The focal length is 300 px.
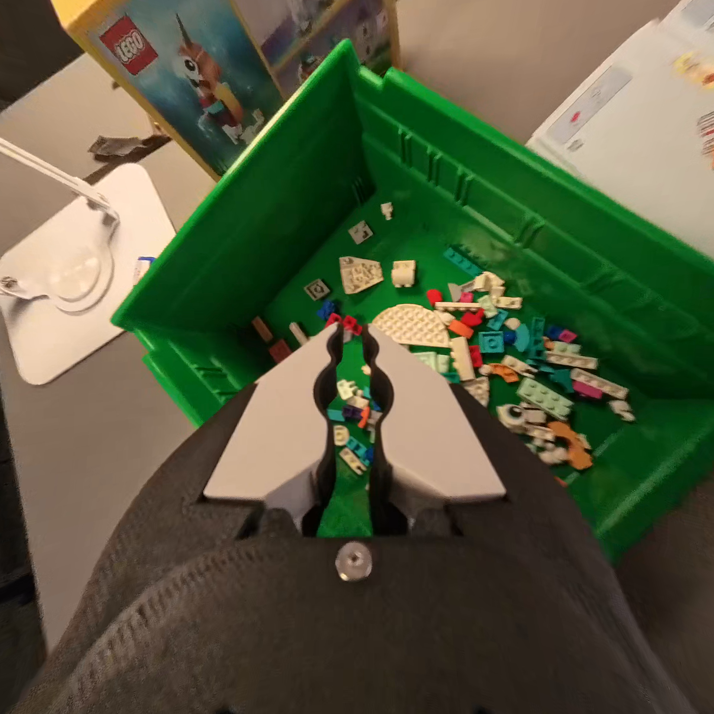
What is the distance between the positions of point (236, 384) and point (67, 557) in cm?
27.1

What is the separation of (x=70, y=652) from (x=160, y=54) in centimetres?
27.5

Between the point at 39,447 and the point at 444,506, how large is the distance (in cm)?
43.2

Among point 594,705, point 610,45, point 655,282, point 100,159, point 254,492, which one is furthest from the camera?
point 100,159

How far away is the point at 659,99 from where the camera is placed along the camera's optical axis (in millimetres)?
207

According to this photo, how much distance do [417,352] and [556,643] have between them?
0.20 meters

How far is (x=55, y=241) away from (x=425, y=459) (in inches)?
18.18

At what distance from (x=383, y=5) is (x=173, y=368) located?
293 millimetres

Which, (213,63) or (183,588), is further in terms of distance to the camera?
(213,63)

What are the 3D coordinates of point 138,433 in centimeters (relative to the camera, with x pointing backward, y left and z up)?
(-28.7, 20.9, -7.3)

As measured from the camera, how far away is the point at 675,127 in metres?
0.20

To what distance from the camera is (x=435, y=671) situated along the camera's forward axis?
0.04 metres

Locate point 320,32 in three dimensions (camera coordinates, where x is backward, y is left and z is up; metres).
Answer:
(-0.211, 0.025, 0.228)

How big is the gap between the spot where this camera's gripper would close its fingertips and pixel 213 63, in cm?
20.5

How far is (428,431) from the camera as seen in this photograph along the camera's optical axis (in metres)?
0.08

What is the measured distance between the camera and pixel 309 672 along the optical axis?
39mm

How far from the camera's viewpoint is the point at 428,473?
68 millimetres

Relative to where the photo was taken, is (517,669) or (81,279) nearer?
(517,669)

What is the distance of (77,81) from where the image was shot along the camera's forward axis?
35.7cm

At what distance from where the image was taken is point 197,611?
44 millimetres

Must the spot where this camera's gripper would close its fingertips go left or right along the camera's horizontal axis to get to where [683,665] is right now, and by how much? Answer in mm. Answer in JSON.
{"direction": "right", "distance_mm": 202}

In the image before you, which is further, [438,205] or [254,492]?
[438,205]

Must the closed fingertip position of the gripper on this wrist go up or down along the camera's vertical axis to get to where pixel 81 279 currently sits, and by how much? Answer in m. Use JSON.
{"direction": "up", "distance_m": 0.066}

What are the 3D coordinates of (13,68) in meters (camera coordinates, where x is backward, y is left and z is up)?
(-1.518, 1.740, 1.463)

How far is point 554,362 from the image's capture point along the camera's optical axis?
21.1cm

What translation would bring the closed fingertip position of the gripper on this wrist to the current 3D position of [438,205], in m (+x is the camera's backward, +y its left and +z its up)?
(-0.058, -0.057, 0.091)

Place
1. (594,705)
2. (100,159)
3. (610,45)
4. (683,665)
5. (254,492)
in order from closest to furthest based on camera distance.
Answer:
(594,705) → (254,492) → (683,665) → (610,45) → (100,159)
